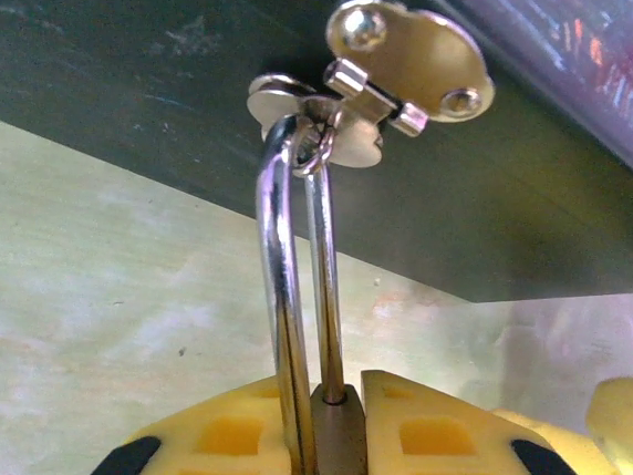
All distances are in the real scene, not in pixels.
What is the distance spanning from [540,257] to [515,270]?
16mm

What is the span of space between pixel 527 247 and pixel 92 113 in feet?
0.322

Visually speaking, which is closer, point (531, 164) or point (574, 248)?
point (531, 164)

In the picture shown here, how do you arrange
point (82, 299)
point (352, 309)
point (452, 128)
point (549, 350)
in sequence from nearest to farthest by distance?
1. point (452, 128)
2. point (82, 299)
3. point (352, 309)
4. point (549, 350)

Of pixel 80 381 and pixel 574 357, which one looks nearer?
pixel 80 381

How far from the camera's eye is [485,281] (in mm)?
135

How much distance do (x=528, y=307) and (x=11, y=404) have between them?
0.180 meters

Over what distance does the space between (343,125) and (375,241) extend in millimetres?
65

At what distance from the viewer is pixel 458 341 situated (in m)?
0.161

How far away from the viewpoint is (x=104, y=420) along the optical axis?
0.105 meters

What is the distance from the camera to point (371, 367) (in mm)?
141

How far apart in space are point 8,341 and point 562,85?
118 mm

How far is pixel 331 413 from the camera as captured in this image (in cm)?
7.5

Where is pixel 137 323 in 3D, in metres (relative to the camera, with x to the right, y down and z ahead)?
(-0.046, 0.022, 0.112)

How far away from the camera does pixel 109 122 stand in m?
0.089

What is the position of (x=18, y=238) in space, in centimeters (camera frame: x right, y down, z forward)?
(-7.1, 0.0, 10.4)

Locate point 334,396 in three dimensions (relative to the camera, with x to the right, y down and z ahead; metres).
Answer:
(0.003, 0.028, 0.077)

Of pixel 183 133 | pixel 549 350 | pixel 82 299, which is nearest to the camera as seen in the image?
pixel 183 133

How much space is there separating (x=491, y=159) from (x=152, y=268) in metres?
0.089

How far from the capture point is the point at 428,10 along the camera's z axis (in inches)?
1.73

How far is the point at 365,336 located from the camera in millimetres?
142

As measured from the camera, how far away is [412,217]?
97 mm

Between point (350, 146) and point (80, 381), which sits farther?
point (80, 381)
